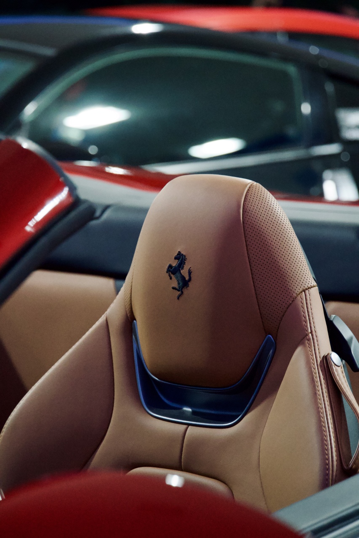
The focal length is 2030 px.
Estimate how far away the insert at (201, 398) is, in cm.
280.3
